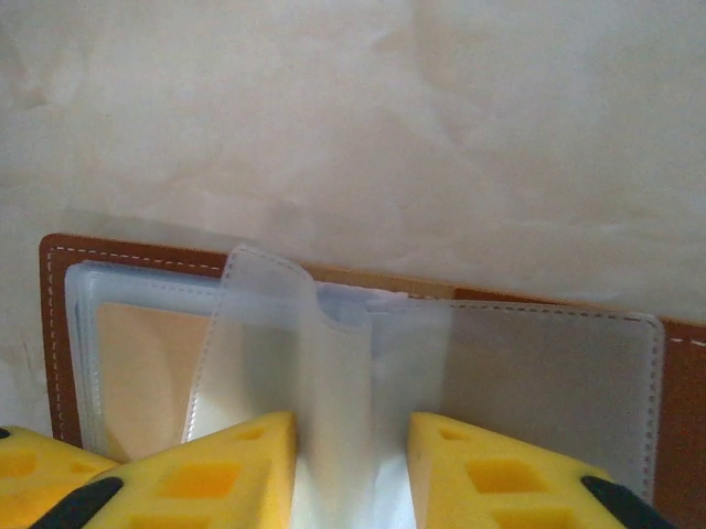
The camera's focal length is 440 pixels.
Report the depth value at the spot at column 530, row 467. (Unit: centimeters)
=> 6.8 centimeters.
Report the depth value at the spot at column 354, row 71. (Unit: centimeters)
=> 8.6 centimeters.
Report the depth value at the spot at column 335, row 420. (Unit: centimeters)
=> 9.2 centimeters.
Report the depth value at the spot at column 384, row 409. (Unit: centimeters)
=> 9.1 centimeters.
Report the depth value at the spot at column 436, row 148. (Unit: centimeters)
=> 8.4 centimeters.
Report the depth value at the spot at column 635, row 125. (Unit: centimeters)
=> 7.4 centimeters.
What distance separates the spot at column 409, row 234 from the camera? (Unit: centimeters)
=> 8.8 centimeters.
